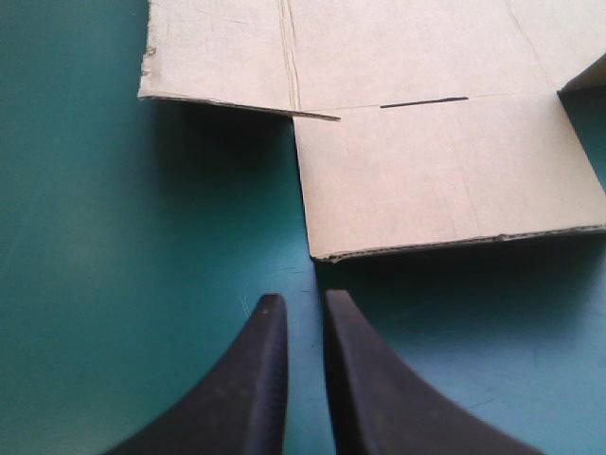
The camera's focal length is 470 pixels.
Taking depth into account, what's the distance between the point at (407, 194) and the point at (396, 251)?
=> Best guess: 4.0 centimetres.
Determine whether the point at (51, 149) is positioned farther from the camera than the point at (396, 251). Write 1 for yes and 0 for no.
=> 1
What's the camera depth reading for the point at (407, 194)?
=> About 28.6 centimetres from the camera.
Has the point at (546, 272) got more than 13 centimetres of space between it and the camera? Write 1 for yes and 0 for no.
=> 1
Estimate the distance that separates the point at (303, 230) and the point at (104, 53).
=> About 21.5 centimetres, straight-line.
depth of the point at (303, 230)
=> 27.6 centimetres.
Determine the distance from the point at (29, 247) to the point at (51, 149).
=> Straight line: 7.2 centimetres.
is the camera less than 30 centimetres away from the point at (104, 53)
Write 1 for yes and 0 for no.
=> 0
